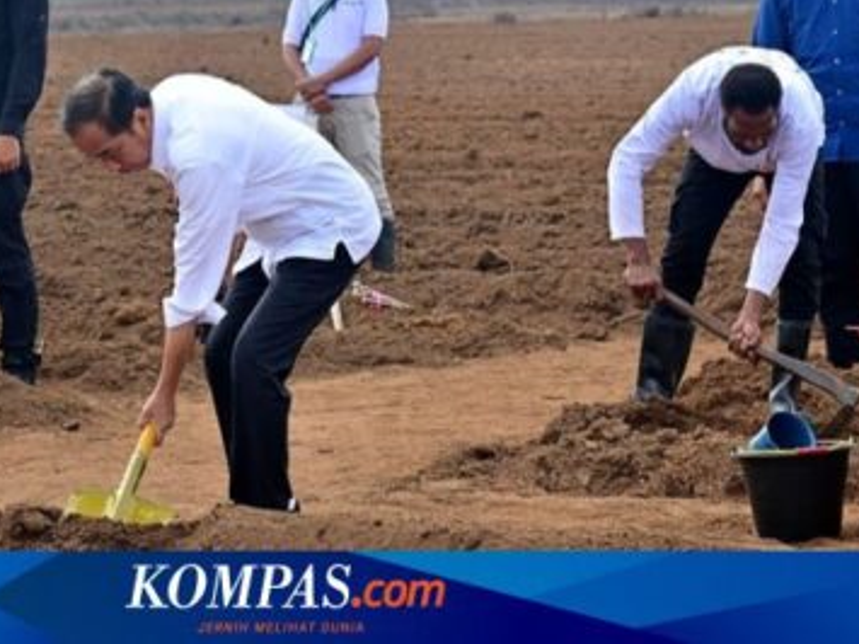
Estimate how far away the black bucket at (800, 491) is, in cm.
1367.9
